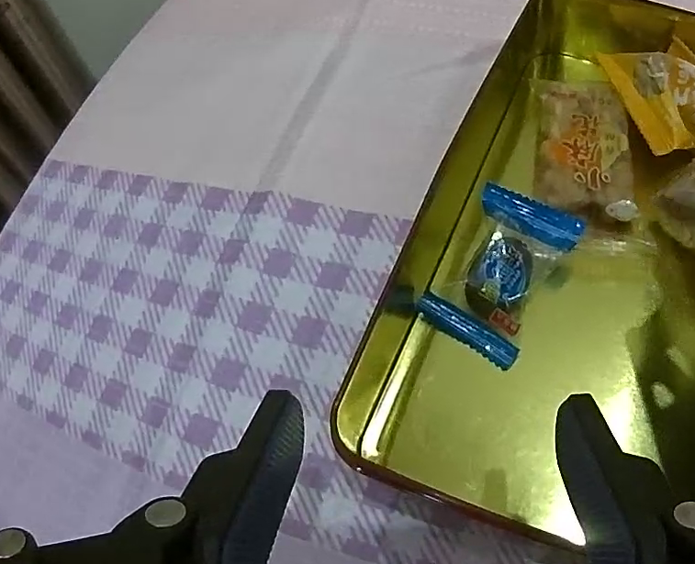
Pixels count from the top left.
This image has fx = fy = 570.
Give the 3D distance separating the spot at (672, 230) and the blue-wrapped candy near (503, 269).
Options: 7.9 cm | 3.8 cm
7.9 cm
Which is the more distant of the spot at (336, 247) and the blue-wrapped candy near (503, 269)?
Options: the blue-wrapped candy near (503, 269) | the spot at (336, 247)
the spot at (336, 247)
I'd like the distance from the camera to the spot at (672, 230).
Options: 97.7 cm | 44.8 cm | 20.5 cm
20.5 cm
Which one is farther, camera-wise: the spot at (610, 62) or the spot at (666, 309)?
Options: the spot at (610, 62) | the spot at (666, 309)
the spot at (610, 62)
